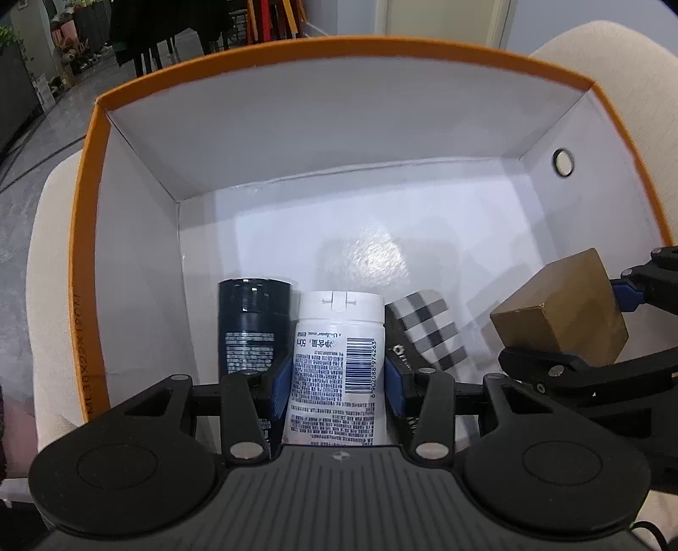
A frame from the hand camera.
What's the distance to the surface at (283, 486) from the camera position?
5.0 cm

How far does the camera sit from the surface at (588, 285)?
12.0 cm

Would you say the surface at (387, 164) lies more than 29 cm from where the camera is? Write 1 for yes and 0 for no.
0

